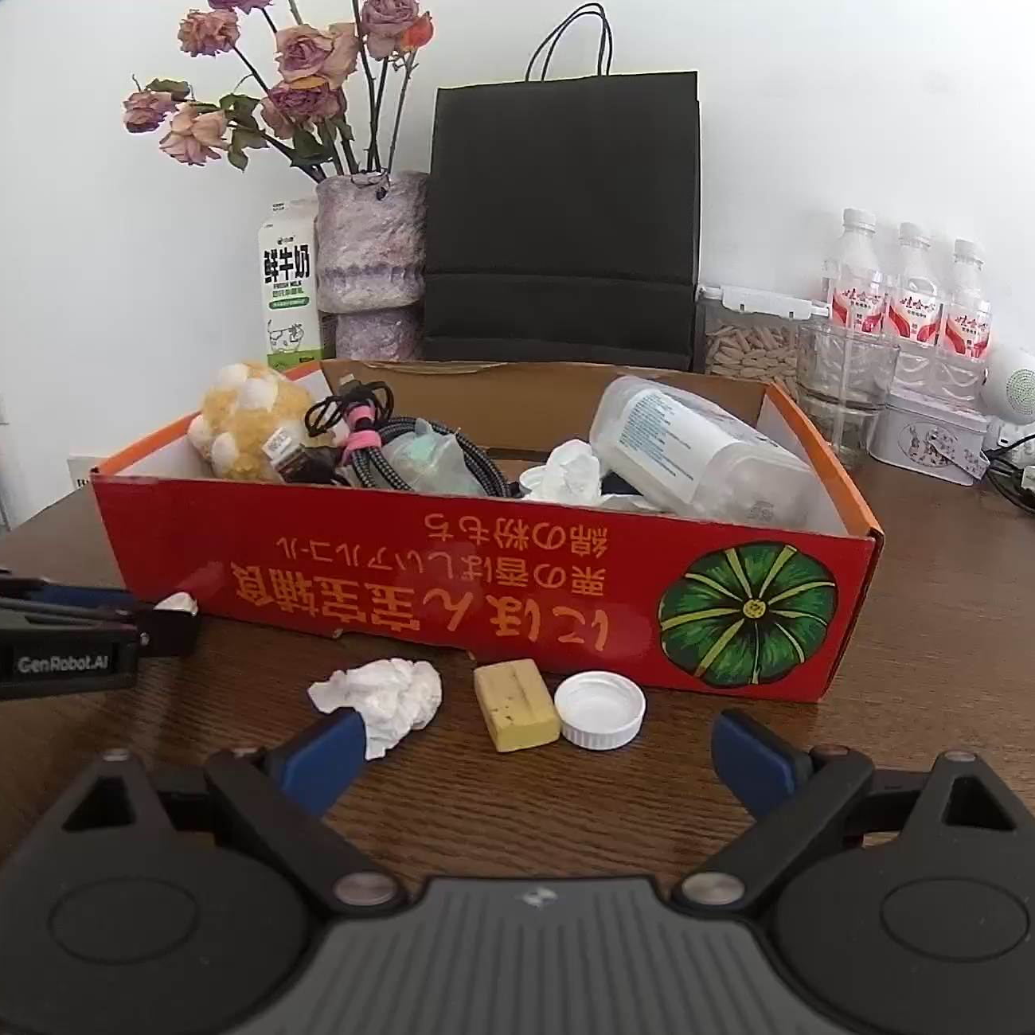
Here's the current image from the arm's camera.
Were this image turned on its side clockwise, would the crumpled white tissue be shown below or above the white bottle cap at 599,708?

Above.

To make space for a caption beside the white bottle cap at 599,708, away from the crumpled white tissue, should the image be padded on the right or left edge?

Right.

